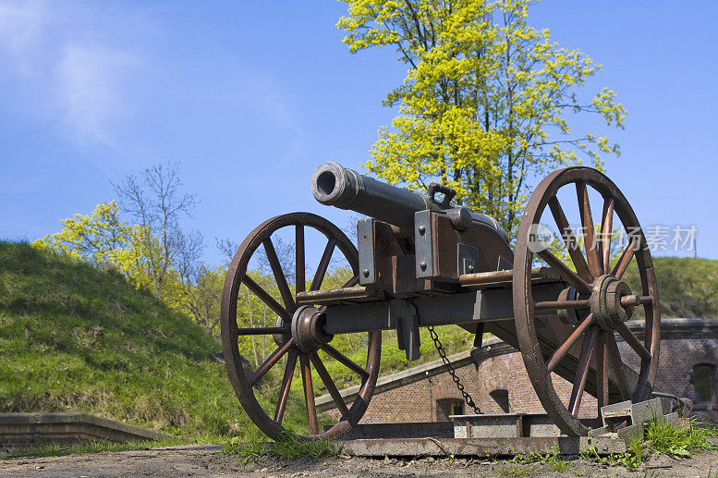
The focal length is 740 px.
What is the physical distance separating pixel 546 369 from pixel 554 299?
96 cm

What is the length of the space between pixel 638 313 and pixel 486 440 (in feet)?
49.6

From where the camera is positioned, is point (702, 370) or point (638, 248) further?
point (702, 370)

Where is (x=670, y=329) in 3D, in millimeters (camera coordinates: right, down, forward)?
(7737, 2250, 18375)

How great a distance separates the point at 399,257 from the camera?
651cm

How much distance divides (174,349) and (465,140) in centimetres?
919

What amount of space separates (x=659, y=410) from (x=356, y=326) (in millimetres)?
2869

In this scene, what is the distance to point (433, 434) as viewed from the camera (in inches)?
320

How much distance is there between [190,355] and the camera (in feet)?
53.6

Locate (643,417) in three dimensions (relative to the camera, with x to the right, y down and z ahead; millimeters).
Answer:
(2394, 1500, 6222)

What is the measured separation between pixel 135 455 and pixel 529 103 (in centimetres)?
1631

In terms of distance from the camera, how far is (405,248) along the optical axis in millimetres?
6616

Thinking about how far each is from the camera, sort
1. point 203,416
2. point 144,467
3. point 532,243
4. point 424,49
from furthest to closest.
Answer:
point 424,49 → point 203,416 → point 144,467 → point 532,243

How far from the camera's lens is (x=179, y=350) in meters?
16.2

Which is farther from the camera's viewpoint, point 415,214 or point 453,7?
point 453,7

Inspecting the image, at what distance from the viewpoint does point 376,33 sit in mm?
22225

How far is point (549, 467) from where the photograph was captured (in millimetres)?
5476

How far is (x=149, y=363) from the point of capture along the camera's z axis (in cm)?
1499

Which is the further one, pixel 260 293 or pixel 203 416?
pixel 203 416

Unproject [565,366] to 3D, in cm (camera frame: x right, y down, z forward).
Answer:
(204, 126, 729)

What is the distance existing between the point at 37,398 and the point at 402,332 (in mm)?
8144

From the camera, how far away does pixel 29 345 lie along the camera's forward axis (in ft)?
45.4

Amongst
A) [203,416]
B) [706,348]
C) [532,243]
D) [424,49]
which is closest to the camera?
[532,243]
